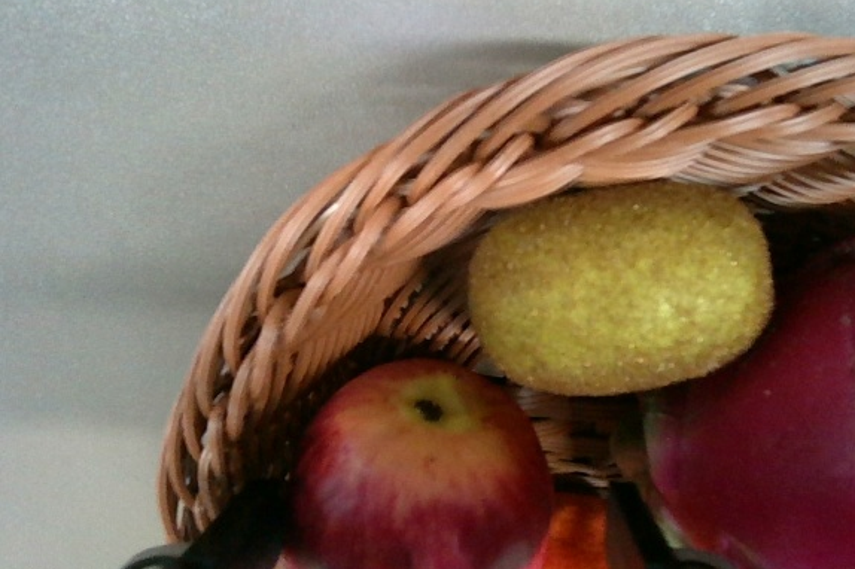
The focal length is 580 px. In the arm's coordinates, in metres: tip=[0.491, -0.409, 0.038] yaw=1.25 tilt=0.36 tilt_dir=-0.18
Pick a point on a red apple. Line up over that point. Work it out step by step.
Red apple: pixel (416, 510)
Where the gripper would land: (444, 415)
Offset right in the picture ≈ -0.005 m
Offset up in the picture ≈ 0.036 m, after correcting for the viewing angle (in raw pixels, the point is below the landing spot)
Picture right, in the arm's axes = (cos(yaw), sin(yaw)) = (cos(1.25), sin(1.25)) = (0.315, 0.949)
Picture up, in the arm's axes = (-sin(yaw), cos(yaw)) = (-0.949, 0.315)
Move = offset right × picture right + offset up × picture up = -0.005 × (0.315, 0.949) + 0.036 × (-0.949, 0.315) = (-0.036, 0.007) m
New position = tip + move = (0.491, -0.409) + (-0.036, 0.007) = (0.455, -0.402) m
Length of the move = √((-0.036)² + 0.007²) = 0.037 m
Lined up before moving (within 0.02 m)? 0.037 ≥ 0.02, so no
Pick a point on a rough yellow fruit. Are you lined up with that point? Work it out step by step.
Rough yellow fruit: pixel (617, 283)
Where the gripper would land: (444, 415)
Offset right in the picture ≈ 0.037 m
Offset up in the picture ≈ 0.080 m
Picture right, in the arm's axes = (cos(yaw), sin(yaw)) = (cos(1.25), sin(1.25)) = (0.315, 0.949)
Picture up, in the arm's axes = (-sin(yaw), cos(yaw)) = (-0.949, 0.315)
Move = offset right × picture right + offset up × picture up = 0.037 × (0.315, 0.949) + 0.080 × (-0.949, 0.315) = (-0.064, 0.060) m
New position = tip + move = (0.491, -0.409) + (-0.064, 0.060) = (0.427, -0.349) m
Length of the move = √((-0.064)² + 0.060²) = 0.088 m
Lined up (within 0.02 m)? 0.088 ≥ 0.02, so no
